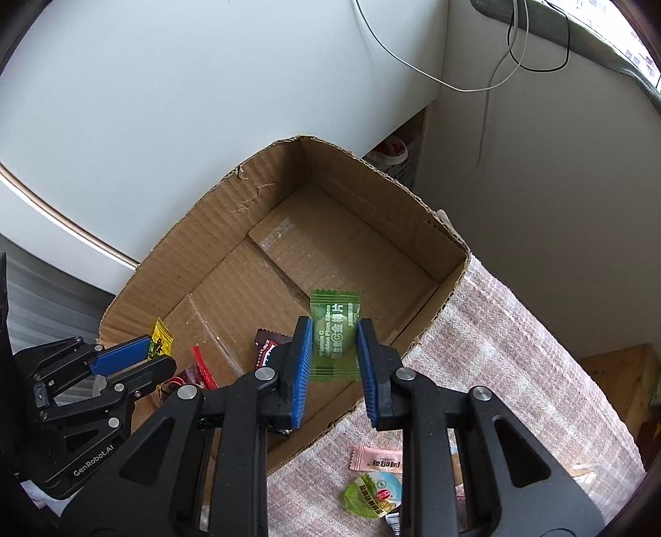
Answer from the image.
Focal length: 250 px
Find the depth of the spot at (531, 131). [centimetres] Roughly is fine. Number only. 33
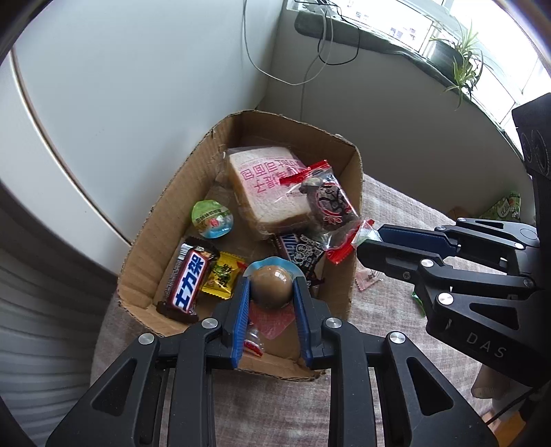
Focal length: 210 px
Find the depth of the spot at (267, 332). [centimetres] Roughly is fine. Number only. 12
